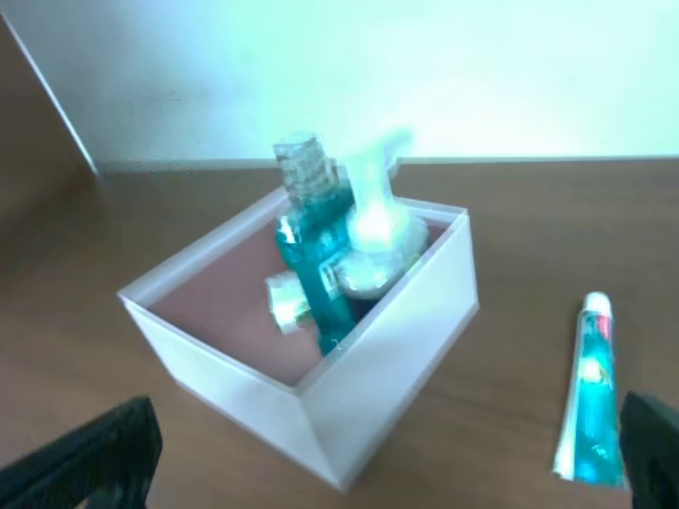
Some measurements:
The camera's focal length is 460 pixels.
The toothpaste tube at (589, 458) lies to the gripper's right.
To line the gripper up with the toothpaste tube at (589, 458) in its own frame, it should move 4.7 inches to the right and 5.6 inches down.
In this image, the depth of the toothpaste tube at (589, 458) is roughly 10.2 inches.
